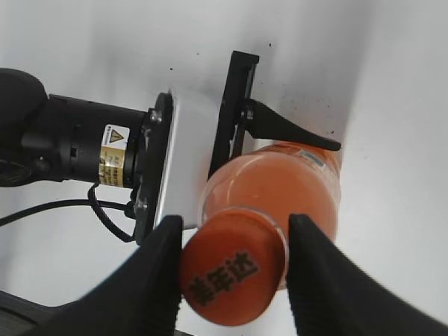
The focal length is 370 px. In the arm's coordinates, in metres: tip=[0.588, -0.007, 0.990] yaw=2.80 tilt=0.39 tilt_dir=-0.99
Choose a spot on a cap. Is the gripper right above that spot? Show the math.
Cap: at (231, 276)
Going straight down, the gripper lands at: (237, 242)
Error right in the picture ≈ 0.005 m
Error up in the picture ≈ -0.001 m
Picture right, in the arm's axes = (cos(yaw), sin(yaw)) = (cos(2.80), sin(2.80)) = (-0.942, 0.335)
Picture up, in the arm's axes = (-sin(yaw), cos(yaw)) = (-0.335, -0.942)
Move = error right × picture right + error up × picture up = 0.005 × (-0.942, 0.335) + (-0.001) × (-0.335, -0.942) = (-0.004, 0.003) m
Goal = tip + move = (0.588, -0.007) + (-0.004, 0.003) = (0.584, -0.004) m
Distance to move = √((-0.004)² + 0.003²) = 0.005 m
Lined up (within 0.02 m)? 0.005 < 0.02, so yes
